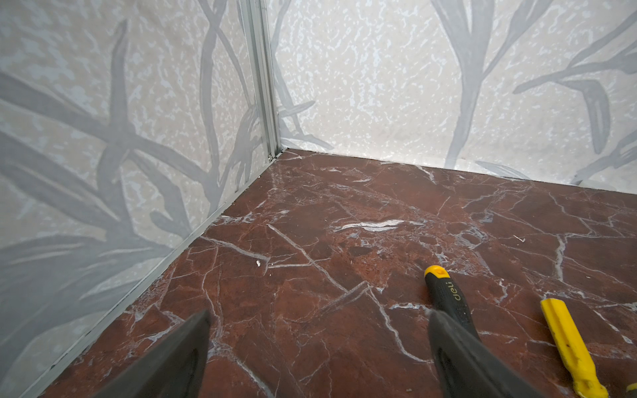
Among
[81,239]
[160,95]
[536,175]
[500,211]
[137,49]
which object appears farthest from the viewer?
[536,175]

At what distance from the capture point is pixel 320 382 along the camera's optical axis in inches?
6.77

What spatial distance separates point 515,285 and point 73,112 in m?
0.474

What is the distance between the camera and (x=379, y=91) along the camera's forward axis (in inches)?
16.75

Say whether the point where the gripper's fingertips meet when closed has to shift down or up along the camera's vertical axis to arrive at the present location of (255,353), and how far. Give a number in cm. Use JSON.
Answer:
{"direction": "down", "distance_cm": 7.3}

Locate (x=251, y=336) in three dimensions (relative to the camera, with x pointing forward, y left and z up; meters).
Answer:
(0.199, 0.058, -0.116)

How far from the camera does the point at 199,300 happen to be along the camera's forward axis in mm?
227

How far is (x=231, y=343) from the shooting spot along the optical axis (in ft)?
0.640

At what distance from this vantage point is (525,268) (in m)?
0.248

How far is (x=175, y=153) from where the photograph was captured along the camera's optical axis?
32.7cm

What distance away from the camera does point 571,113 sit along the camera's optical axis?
35.4 centimetres

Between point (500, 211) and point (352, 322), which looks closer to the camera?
point (352, 322)

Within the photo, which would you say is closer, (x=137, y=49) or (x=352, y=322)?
(x=352, y=322)

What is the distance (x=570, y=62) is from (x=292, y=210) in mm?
457

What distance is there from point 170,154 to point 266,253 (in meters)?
0.196

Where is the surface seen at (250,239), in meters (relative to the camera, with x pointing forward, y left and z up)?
(0.291, 0.086, -0.051)

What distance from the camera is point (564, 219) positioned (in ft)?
1.005

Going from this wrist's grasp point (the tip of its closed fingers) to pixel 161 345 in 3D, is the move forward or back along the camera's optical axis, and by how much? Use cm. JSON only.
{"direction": "back", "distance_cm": 2.1}

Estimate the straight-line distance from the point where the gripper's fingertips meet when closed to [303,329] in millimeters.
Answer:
124

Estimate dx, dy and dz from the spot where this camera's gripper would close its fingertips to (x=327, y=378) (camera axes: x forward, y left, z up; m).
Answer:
(0.078, -0.008, -0.081)

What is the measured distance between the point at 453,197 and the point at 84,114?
474 millimetres

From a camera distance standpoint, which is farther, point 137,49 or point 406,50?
point 406,50

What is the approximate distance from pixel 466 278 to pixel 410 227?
0.277ft

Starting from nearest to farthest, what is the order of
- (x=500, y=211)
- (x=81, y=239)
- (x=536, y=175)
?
(x=81, y=239) < (x=500, y=211) < (x=536, y=175)

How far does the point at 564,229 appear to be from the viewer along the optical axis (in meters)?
0.292

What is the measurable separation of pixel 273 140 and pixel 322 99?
145 millimetres

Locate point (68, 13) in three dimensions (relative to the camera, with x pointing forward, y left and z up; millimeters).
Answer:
(204, 227, 158)
